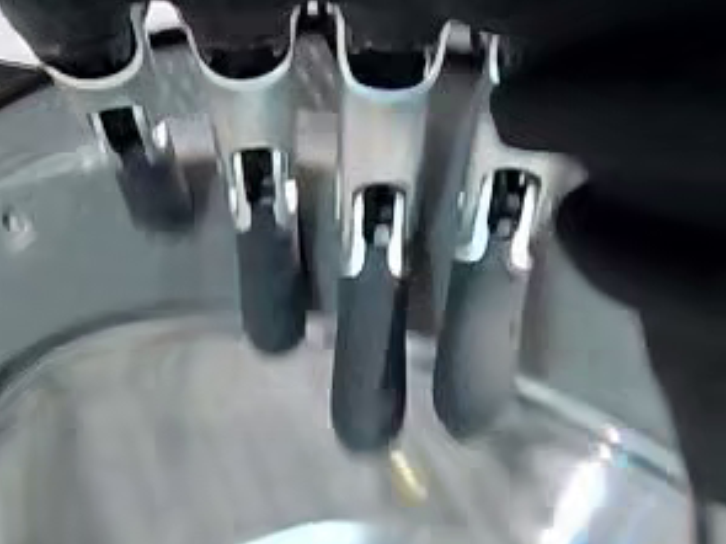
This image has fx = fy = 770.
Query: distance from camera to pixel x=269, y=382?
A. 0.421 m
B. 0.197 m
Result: B. 0.197 m
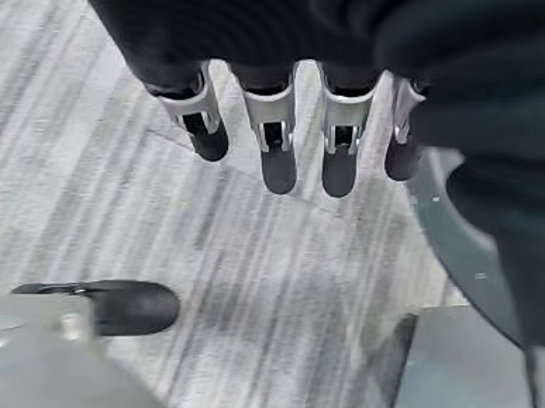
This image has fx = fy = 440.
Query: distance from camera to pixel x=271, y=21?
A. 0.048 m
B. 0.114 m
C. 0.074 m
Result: C. 0.074 m
